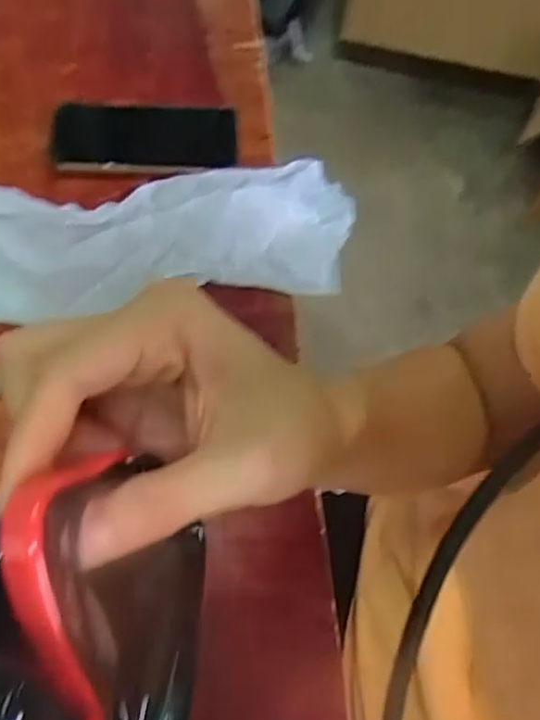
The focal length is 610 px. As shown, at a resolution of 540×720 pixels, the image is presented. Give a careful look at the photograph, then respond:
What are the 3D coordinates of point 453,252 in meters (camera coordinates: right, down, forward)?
(0.391, -0.212, 1.592)

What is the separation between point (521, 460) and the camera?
18.5 cm

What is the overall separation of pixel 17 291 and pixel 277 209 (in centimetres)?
21.3

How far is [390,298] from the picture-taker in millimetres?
1583

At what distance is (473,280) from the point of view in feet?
5.346

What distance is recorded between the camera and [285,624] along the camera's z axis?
35.3 cm

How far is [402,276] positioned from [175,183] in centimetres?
111.0

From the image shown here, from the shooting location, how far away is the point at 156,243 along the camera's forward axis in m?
0.472

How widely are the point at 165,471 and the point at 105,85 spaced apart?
0.515 meters

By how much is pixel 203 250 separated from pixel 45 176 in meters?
0.159

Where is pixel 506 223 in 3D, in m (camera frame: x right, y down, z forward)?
(0.490, -0.264, 1.573)

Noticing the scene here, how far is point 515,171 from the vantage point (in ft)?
4.977

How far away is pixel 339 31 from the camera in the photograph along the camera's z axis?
1842 millimetres

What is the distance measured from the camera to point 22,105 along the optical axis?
0.590m

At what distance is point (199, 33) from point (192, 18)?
21mm

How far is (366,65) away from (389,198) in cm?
33.0

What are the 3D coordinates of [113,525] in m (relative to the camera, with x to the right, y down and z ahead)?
(-0.042, 0.045, 0.155)

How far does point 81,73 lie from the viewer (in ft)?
1.938
